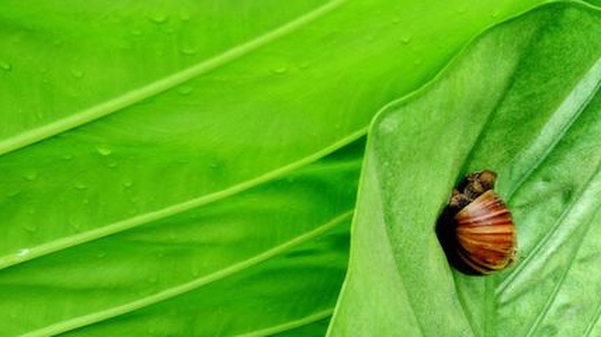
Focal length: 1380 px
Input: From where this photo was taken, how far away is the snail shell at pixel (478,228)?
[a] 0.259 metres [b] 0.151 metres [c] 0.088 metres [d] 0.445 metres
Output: d
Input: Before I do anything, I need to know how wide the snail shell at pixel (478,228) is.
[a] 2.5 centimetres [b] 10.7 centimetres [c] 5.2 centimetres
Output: a
